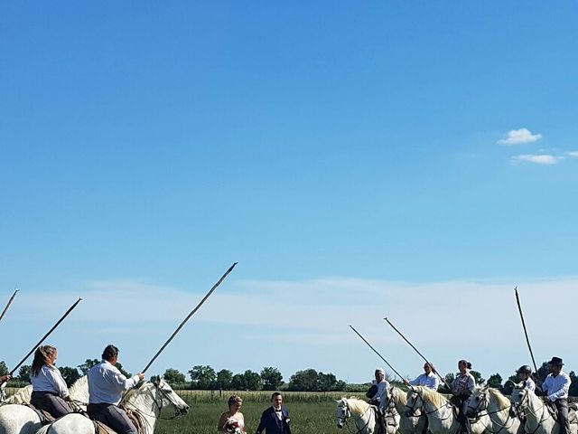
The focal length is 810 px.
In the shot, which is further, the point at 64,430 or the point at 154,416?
the point at 154,416

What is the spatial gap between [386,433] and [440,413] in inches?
60.0

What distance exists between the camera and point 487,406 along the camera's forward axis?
1895 centimetres

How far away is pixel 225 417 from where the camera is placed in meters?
12.0

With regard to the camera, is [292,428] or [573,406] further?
[292,428]

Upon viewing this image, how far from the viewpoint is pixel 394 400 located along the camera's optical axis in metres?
19.6

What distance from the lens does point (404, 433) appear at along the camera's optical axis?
19.5 metres

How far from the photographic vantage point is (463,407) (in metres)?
19.4

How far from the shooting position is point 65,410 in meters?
12.4

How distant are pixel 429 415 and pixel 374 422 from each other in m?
1.41

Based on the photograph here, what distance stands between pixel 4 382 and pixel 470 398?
34.1 ft

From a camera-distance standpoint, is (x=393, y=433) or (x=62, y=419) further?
(x=393, y=433)

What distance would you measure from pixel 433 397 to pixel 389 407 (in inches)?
45.9

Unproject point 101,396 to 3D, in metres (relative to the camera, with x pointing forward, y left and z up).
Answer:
(11.66, 2.71, -2.59)

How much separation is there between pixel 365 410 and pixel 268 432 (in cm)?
731

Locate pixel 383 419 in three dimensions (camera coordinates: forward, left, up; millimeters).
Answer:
(19750, -2314, -4949)

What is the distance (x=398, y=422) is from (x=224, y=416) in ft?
29.7

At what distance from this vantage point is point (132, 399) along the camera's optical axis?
12.7 metres

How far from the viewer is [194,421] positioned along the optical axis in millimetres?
35031

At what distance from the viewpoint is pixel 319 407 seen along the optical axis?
49719 millimetres

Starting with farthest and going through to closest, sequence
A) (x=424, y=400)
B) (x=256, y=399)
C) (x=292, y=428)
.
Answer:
(x=256, y=399) → (x=292, y=428) → (x=424, y=400)

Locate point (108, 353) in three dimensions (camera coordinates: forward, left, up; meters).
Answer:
(11.62, 2.60, -1.97)

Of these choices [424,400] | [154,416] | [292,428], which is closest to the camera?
[154,416]
